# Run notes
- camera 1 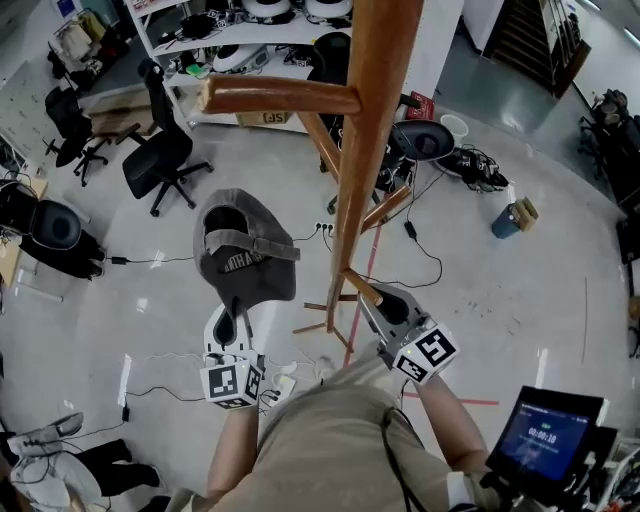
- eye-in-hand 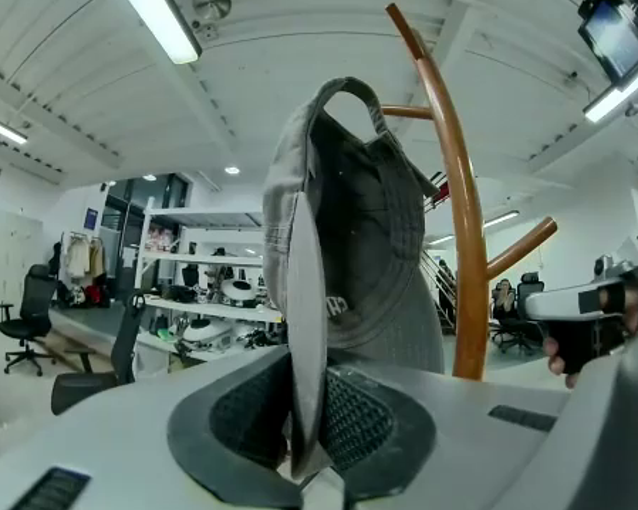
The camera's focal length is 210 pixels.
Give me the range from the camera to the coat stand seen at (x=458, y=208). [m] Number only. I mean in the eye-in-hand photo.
0.21
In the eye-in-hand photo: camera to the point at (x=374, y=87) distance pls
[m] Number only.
1.54
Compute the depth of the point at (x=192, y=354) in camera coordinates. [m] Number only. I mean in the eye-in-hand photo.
1.52
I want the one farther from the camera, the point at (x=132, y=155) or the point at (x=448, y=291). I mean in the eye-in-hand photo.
point at (x=448, y=291)
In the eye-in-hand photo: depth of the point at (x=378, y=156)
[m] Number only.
0.17
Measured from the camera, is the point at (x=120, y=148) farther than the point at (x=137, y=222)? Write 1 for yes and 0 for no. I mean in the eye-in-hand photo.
0
